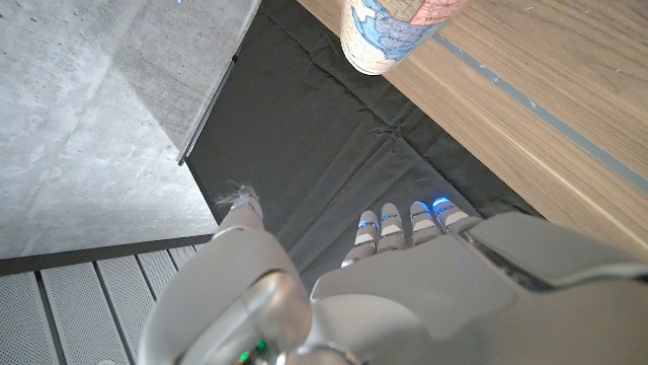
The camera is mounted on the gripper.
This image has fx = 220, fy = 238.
Can you tell me which is farther away, pixel (464, 86) or pixel (305, 123)? Answer: Pixel (305, 123).
Can you tell me which is farther away, pixel (549, 165) or pixel (279, 234)? Answer: Pixel (279, 234).
Can you tell me which is farther away, pixel (218, 213) or pixel (548, 136)? Answer: Pixel (218, 213).
Between pixel (218, 213) and pixel (270, 160), what's the distance? Answer: Approx. 0.379 m.
please estimate depth for pixel (270, 160) Answer: Approx. 0.916 m.
Pixel (548, 136) to pixel (305, 123), how far? Answer: Approx. 0.681 m.
